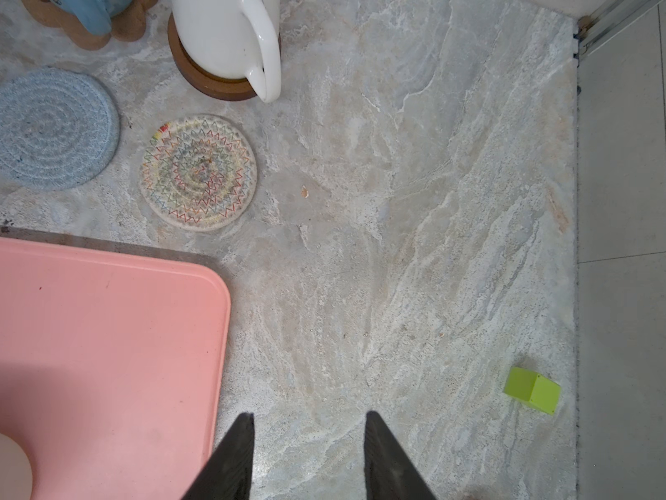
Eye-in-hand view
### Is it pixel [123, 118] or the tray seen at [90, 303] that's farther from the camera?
pixel [123, 118]

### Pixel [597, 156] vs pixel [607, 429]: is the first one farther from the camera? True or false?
true

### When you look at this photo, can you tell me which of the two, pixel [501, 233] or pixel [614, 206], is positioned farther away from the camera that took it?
pixel [614, 206]

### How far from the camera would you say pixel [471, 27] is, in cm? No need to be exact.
about 39 centimeters

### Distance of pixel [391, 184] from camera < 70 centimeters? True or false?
true

